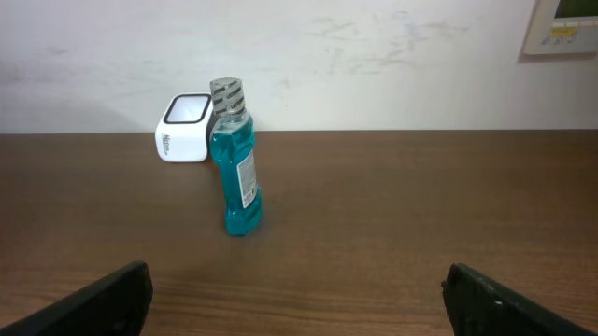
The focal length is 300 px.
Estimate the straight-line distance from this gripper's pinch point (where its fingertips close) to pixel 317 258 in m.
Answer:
0.239

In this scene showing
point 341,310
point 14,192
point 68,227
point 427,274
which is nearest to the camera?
point 341,310

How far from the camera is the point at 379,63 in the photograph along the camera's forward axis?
0.561 meters

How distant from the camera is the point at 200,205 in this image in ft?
1.379

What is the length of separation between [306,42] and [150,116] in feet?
1.210

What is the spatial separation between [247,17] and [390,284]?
492mm

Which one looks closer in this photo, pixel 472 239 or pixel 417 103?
pixel 472 239

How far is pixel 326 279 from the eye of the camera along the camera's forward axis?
299 millimetres

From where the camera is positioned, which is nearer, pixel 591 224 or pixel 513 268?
pixel 513 268

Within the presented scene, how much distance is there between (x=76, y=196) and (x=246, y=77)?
1.154 ft

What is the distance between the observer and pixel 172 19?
0.555m

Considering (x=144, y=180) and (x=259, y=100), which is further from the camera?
(x=259, y=100)

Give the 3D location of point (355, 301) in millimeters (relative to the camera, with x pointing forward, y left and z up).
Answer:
(276, -54, -123)

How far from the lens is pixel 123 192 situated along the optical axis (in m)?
0.460

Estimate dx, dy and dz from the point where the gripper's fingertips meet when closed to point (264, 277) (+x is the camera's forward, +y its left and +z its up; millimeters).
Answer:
(210, 31, -77)

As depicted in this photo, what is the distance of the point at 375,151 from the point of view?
0.536 meters

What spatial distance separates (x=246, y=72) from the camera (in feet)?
1.940

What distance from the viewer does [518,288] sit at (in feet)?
0.913

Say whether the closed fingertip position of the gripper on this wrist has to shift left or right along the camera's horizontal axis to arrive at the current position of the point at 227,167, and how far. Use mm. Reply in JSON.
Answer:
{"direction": "left", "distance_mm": 71}

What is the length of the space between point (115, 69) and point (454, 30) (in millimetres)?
650

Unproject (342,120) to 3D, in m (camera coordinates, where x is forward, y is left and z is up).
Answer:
(0.622, -0.095, 0.095)

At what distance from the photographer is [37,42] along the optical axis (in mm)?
597

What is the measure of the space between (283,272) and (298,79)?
39.4cm

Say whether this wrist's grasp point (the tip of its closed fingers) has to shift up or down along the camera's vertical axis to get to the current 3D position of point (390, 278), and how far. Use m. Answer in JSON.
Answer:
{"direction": "down", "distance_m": 0.075}

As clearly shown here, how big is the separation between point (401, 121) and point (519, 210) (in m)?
0.286

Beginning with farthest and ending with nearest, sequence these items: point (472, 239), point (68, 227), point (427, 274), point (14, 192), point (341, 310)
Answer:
point (14, 192), point (68, 227), point (472, 239), point (427, 274), point (341, 310)

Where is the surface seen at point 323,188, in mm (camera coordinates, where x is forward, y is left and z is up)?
(442, -40, -31)
